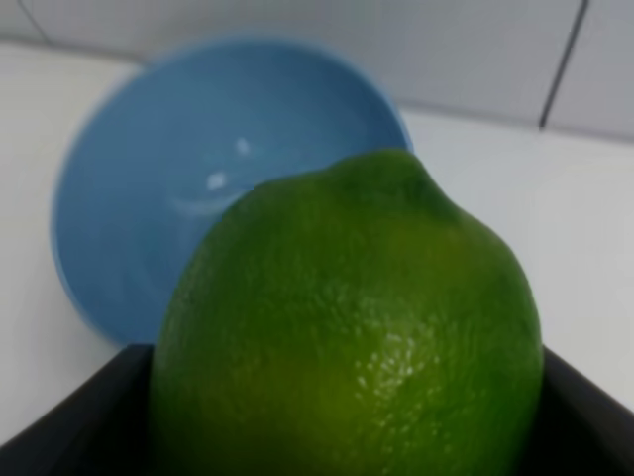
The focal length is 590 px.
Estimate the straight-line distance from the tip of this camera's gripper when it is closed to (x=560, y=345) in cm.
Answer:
26.2

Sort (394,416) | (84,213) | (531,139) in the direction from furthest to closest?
(531,139), (84,213), (394,416)

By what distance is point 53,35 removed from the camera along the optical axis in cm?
43.0

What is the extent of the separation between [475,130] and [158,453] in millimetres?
358

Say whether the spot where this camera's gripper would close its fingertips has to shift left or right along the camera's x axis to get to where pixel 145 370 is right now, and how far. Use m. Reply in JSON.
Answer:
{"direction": "left", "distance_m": 0.035}

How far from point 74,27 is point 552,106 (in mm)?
321

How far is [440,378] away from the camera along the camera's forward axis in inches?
3.19

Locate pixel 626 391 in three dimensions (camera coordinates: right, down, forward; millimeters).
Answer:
(170, 81, 328)

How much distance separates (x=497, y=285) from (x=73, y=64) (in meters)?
0.44

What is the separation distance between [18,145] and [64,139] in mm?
35

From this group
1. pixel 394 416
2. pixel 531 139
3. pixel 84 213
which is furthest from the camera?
pixel 531 139

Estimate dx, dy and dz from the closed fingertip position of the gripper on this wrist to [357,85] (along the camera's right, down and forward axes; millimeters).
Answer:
(18, -113, 195)

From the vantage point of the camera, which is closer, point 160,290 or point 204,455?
point 204,455

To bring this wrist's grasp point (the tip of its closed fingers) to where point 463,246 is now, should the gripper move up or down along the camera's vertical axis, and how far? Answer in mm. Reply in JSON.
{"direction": "up", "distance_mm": 30}

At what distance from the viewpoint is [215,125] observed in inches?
14.19

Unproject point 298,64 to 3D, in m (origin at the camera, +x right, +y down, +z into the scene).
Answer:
(-0.009, -0.094, 0.320)

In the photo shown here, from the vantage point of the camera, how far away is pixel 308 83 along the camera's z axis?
0.33 meters

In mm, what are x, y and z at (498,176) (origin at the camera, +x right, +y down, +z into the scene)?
(120, -43, 391)

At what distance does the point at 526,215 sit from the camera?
378mm

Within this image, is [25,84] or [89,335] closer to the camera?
[89,335]

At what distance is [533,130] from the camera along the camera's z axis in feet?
1.31

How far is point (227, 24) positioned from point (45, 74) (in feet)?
0.60

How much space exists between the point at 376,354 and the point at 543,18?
288 millimetres

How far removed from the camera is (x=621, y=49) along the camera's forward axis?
1.053ft

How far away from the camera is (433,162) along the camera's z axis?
401mm

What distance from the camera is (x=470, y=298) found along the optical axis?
0.283 feet

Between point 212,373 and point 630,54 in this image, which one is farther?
point 630,54
